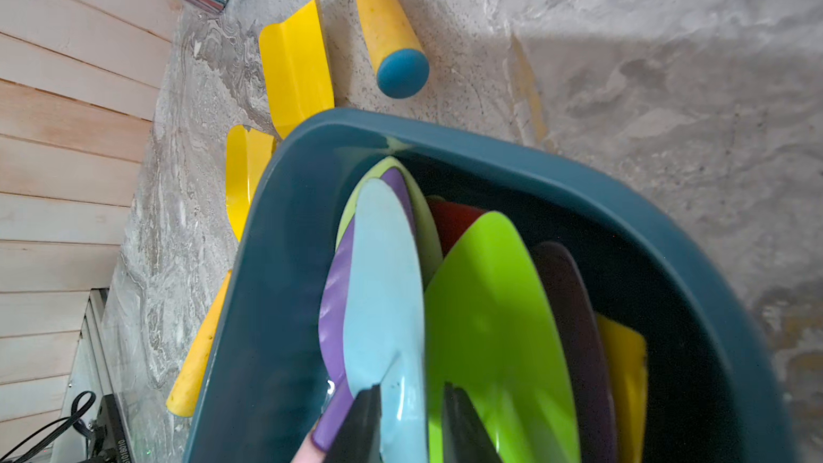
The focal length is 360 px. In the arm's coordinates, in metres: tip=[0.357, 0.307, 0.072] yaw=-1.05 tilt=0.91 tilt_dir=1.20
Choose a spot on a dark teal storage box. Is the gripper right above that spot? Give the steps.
Dark teal storage box: at (266, 333)
Spot straight below the gripper: (417, 407)
Gap right in the image ≈ -0.099 m
Gap up in the image ≈ 0.007 m
Image right, in the arm's axes = (cos(yaw), sin(yaw)) = (cos(-1.05), sin(-1.05)) = (0.498, -0.867)
Image up, in the arm's axes = (-sin(yaw), cos(yaw)) = (0.867, 0.498)
Move = gap right × image right + gap up × image up = -0.099 × (0.498, -0.867) + 0.007 × (0.867, 0.498) = (-0.043, 0.089) m
New position = tip + move = (0.357, 0.307) + (-0.043, 0.089) = (0.314, 0.396) m
Length of the move = √((-0.043)² + 0.089²) = 0.099 m
Lined up (within 0.02 m)? 0.099 ≥ 0.02, so no
